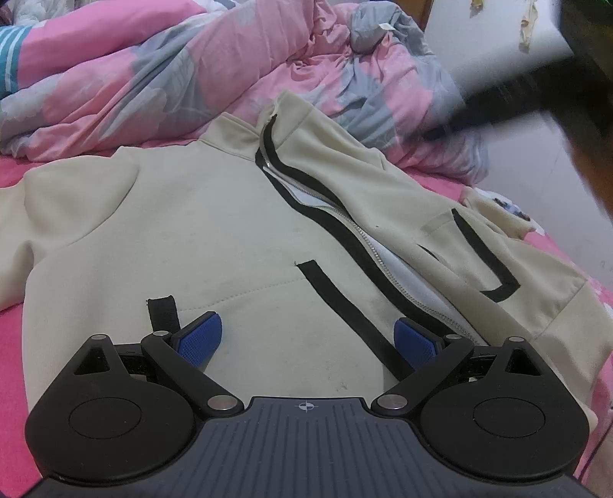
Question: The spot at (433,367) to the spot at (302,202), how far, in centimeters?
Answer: About 23.9 centimeters.

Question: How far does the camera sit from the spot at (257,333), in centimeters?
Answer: About 14.4 centimeters.

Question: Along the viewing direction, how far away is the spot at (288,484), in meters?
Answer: About 0.040 meters.

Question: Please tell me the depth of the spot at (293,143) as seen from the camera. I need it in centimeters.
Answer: About 36.7 centimeters.

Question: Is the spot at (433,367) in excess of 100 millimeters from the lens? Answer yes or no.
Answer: No.

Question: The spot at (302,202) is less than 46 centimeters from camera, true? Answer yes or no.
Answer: Yes.

